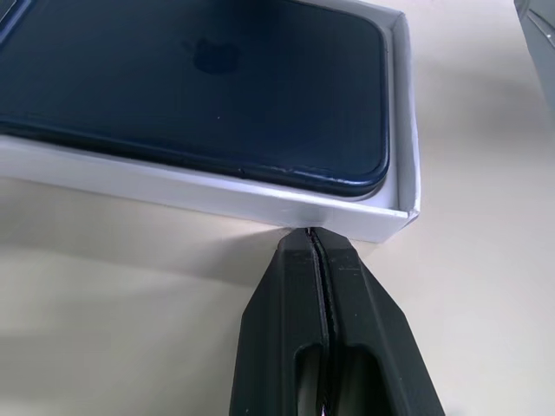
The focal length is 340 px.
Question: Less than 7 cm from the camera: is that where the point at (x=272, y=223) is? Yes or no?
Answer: no

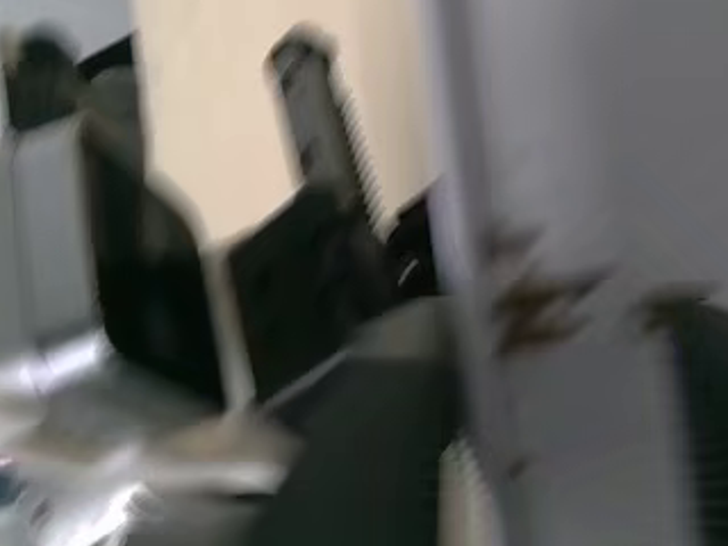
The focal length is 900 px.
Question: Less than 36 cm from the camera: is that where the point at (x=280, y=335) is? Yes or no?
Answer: yes

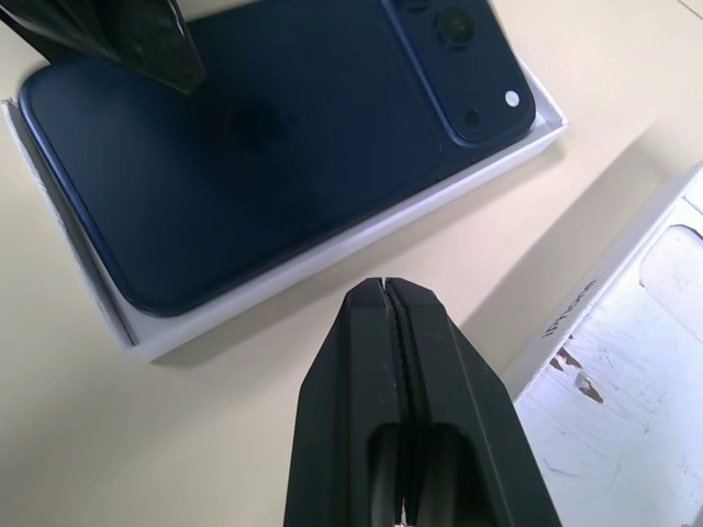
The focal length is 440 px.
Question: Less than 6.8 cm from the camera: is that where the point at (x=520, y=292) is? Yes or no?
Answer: no

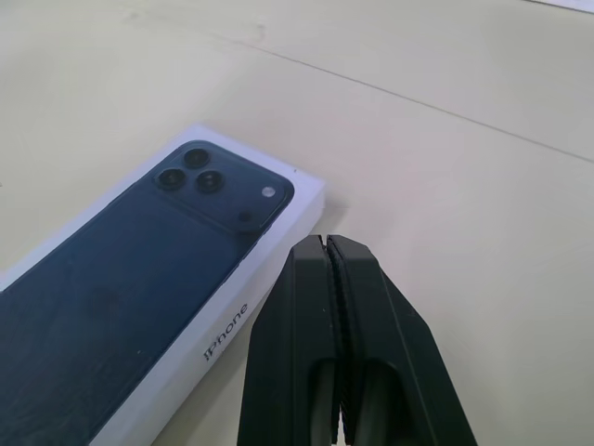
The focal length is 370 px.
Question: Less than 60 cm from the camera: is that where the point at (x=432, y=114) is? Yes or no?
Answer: yes

